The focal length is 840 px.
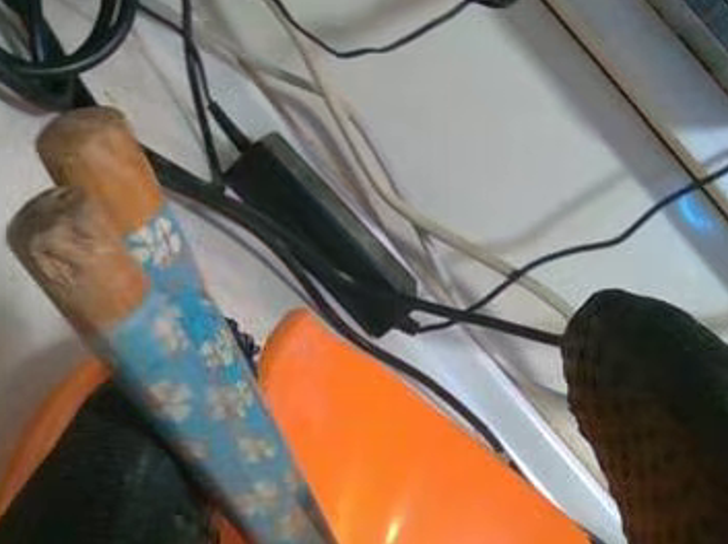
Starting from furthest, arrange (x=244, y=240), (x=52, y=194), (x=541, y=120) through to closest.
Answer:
(x=541, y=120) → (x=244, y=240) → (x=52, y=194)

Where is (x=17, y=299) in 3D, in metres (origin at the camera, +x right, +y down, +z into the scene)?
(-0.101, 0.009, 0.242)

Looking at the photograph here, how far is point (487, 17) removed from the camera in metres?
0.50

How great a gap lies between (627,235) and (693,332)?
432 mm

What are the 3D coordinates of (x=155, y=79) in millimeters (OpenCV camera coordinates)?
(-119, -109, 479)

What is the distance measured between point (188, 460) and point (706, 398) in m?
0.05

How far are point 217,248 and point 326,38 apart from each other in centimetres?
18.8

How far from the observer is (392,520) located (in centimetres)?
25.9

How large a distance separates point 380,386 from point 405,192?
0.959 ft

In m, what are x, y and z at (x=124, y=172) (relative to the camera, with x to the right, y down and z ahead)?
(-0.018, -0.008, 0.064)

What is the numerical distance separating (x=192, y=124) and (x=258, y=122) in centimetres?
4.8

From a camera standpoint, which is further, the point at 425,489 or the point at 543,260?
the point at 543,260

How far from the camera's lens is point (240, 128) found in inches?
19.66

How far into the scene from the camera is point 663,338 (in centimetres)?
8.5

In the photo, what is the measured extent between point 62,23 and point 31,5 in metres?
0.08

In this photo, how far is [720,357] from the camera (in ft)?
0.26

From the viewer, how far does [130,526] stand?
6.4cm

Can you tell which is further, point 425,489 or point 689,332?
point 425,489

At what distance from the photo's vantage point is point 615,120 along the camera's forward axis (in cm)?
50.2

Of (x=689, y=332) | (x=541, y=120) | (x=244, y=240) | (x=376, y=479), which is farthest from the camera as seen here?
(x=541, y=120)

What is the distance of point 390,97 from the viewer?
520 millimetres

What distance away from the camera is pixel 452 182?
522mm

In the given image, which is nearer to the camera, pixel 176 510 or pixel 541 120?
pixel 176 510
